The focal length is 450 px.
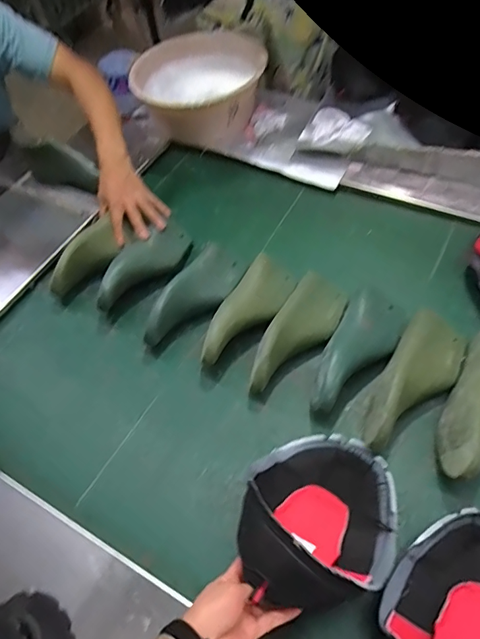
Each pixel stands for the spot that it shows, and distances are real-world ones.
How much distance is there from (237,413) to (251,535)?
0.686 ft

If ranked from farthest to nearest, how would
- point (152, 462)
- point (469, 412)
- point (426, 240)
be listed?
point (426, 240)
point (152, 462)
point (469, 412)

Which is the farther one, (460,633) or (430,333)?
(430,333)

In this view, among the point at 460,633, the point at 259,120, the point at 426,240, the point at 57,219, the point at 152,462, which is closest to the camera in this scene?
the point at 460,633

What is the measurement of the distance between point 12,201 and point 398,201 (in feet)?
2.74

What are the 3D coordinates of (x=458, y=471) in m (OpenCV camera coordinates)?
(0.274, 0.190, 0.561)

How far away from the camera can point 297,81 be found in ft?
3.69

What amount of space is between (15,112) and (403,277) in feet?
3.29

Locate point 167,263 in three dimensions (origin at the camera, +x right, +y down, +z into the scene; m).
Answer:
(-0.141, -0.108, 0.868)

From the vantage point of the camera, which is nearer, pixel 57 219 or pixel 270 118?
pixel 57 219

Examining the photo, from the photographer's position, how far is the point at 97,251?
86.0cm

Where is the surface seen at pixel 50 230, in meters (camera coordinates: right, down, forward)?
(-0.389, -0.184, 0.920)

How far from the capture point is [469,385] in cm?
62.4

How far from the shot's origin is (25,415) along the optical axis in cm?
74.0

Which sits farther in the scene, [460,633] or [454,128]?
[454,128]

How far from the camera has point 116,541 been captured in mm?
617

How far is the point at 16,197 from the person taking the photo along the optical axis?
1006 millimetres

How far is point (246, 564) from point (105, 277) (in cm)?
51.1

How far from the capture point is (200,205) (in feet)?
3.25

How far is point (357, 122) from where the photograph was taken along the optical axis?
39.88 inches

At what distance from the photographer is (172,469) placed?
2.144 feet

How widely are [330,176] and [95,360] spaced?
605 mm

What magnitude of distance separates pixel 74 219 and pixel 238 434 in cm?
56.8
